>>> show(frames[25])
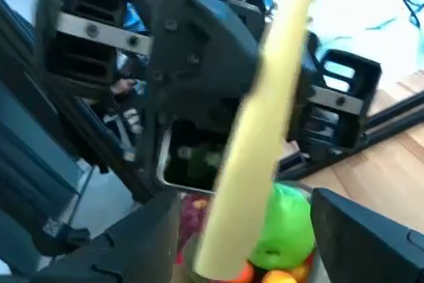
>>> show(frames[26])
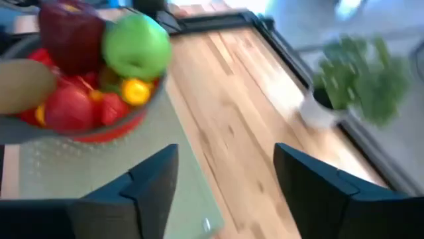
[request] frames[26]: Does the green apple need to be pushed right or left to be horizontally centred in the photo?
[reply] Right
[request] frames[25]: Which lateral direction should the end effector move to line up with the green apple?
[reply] Right
